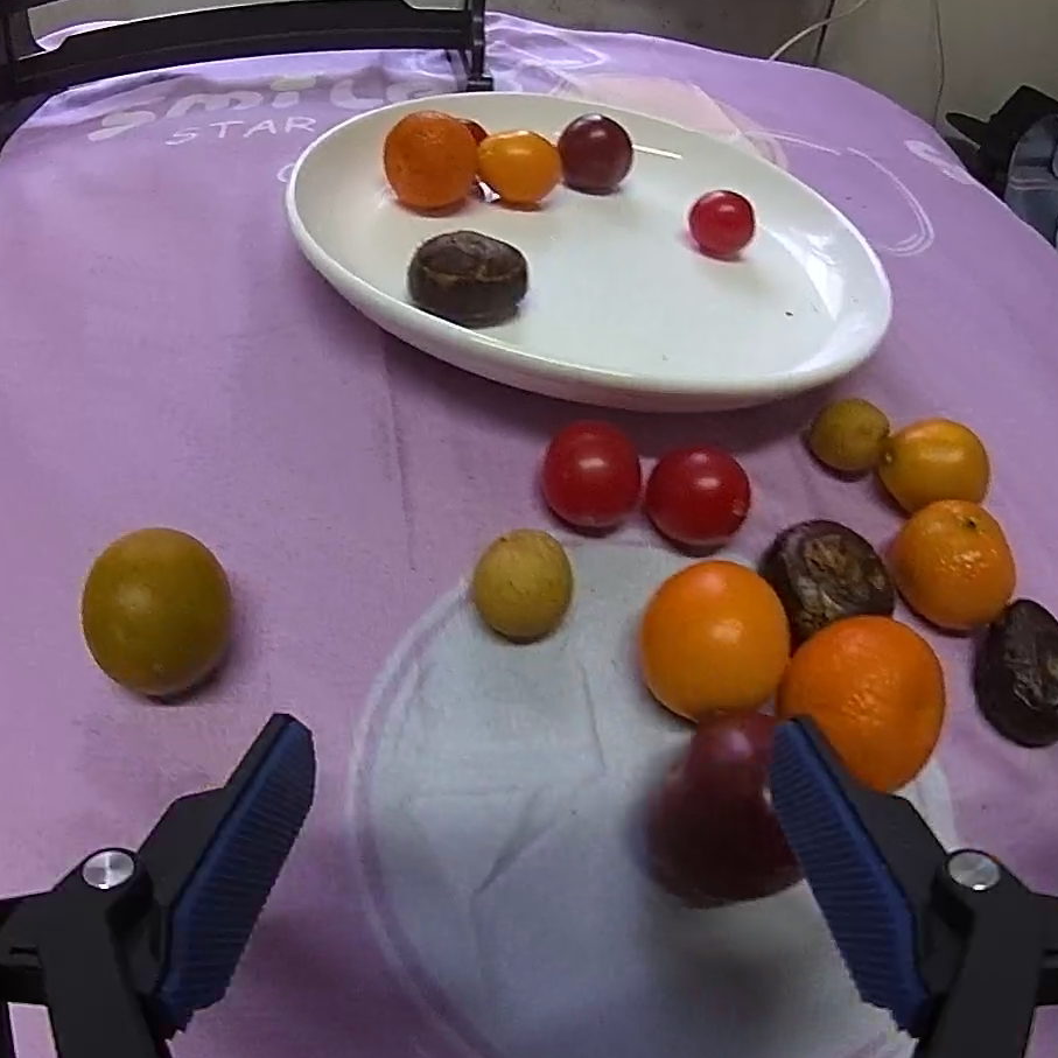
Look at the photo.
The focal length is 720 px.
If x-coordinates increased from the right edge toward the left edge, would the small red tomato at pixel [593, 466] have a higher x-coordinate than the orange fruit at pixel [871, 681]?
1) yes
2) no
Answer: 1) yes
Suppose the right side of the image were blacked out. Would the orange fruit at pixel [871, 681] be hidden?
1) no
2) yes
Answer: 2) yes
